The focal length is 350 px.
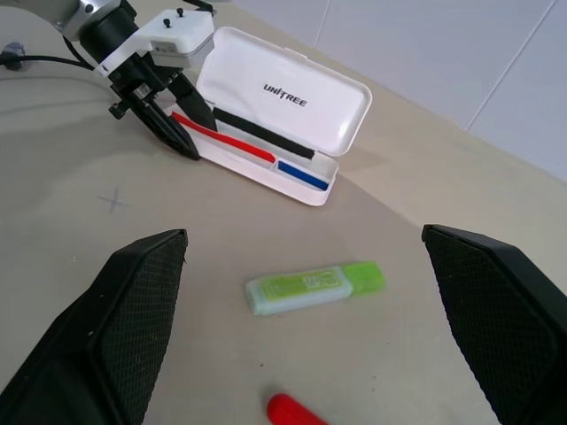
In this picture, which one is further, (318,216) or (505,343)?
(318,216)

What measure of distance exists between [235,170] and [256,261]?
10.8 centimetres

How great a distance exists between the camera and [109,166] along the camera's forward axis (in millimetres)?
314

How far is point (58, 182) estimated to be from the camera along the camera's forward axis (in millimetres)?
282

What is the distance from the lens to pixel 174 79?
1.064 ft

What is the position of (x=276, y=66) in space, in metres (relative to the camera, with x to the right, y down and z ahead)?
(-0.002, -0.155, 0.375)

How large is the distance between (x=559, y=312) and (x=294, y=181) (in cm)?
28.9

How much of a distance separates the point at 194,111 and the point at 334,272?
8.23 inches

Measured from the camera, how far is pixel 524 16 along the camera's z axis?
0.505m

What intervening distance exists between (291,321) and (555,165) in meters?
0.578

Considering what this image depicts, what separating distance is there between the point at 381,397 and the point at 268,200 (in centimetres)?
19.4

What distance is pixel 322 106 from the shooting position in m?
0.376

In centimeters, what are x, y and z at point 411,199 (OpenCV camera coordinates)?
(16.1, -1.4, 42.2)

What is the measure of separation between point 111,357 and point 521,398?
0.238ft

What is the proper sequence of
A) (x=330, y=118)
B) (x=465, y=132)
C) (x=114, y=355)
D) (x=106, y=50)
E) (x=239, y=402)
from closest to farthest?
1. (x=114, y=355)
2. (x=239, y=402)
3. (x=106, y=50)
4. (x=330, y=118)
5. (x=465, y=132)

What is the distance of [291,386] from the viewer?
215 mm

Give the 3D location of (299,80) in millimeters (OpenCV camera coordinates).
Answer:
(23, -140, 374)

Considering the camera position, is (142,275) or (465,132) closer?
(142,275)

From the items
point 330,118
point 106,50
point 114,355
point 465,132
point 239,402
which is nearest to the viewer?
point 114,355

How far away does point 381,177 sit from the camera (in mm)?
440

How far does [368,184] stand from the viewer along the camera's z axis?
1.376ft

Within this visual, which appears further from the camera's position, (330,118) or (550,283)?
(330,118)

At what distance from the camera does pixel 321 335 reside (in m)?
0.247
